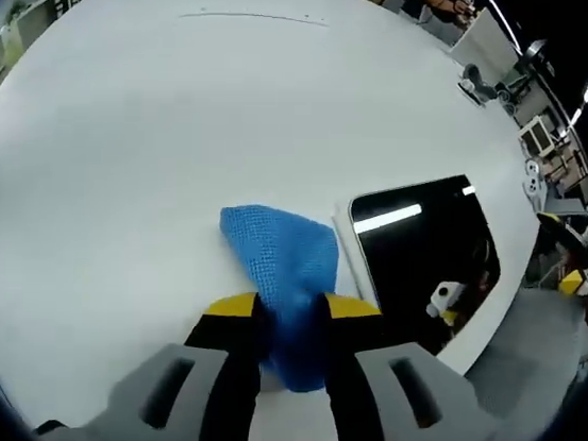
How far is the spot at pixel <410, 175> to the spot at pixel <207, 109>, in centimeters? 21.2 centimeters
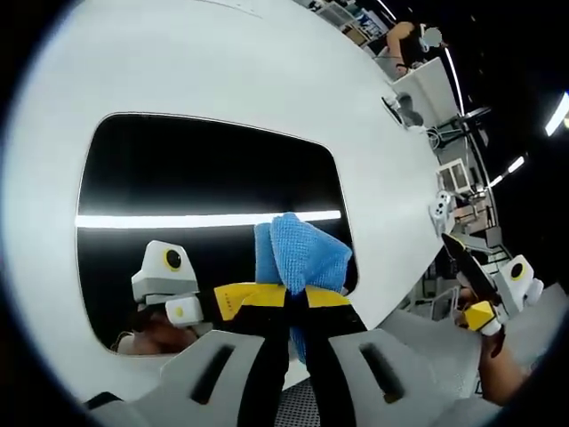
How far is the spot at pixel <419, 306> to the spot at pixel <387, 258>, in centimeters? 232.0 centimeters
